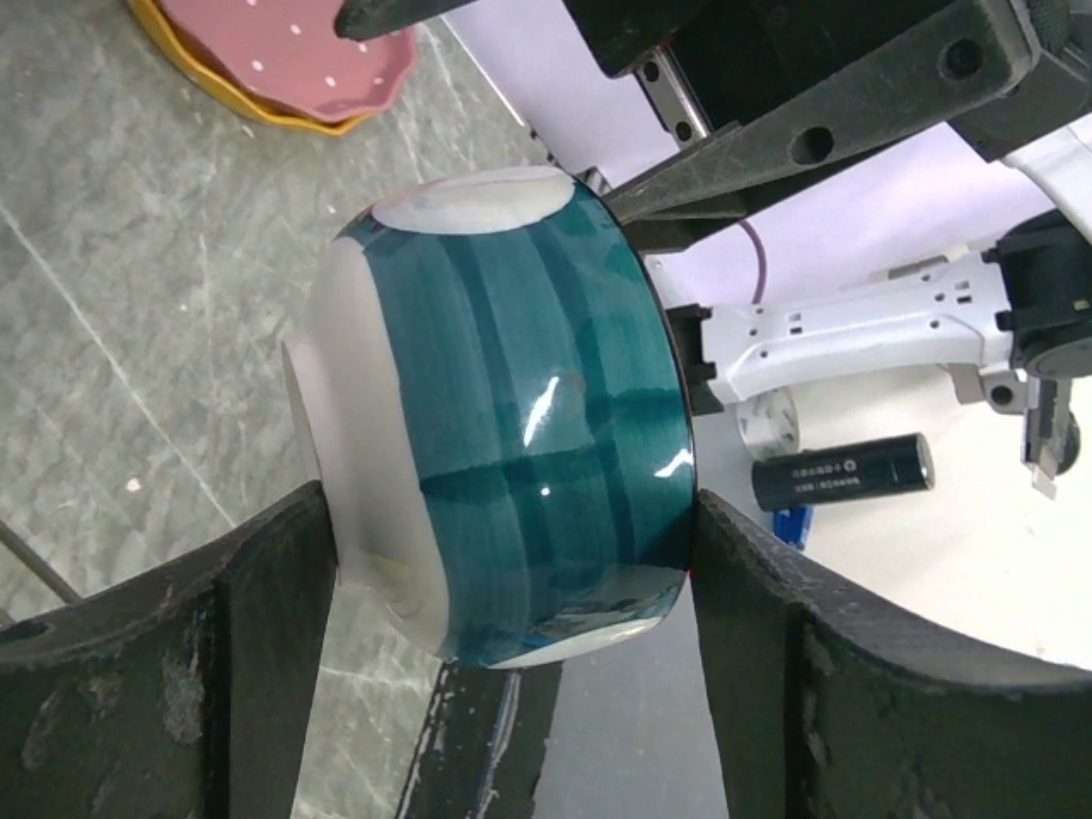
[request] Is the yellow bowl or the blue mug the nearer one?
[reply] blue mug
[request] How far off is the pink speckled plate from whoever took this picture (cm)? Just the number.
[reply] 47.4
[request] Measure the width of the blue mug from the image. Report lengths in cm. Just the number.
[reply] 6.7
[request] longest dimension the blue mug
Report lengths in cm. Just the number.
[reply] 9.5
